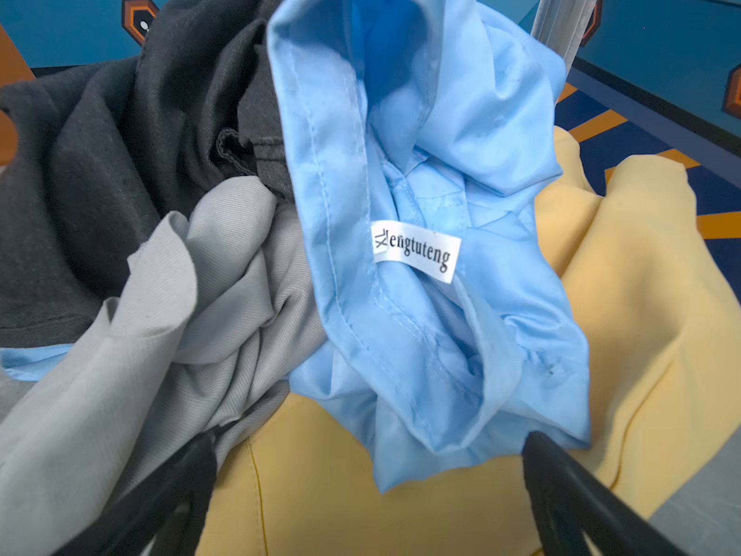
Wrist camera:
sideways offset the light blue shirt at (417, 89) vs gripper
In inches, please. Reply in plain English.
The TCP must translate sideways to align with the light blue shirt at (417, 89), by 0.8 inches right.

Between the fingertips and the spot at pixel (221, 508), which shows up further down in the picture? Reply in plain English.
The spot at pixel (221, 508) is further down in the picture.

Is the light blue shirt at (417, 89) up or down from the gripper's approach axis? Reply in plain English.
For pointing at the light blue shirt at (417, 89), the required vertical shift in the gripper frame is up.

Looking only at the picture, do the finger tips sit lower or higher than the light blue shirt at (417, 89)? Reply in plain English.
The finger tips are lower in the picture.

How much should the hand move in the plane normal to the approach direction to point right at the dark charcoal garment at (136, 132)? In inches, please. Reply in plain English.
The alignment correction needed for the dark charcoal garment at (136, 132) in the tool frame is 4.1 inches left and 3.0 inches up.

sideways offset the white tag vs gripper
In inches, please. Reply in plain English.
The TCP must translate sideways to align with the white tag, by 0.7 inches right.

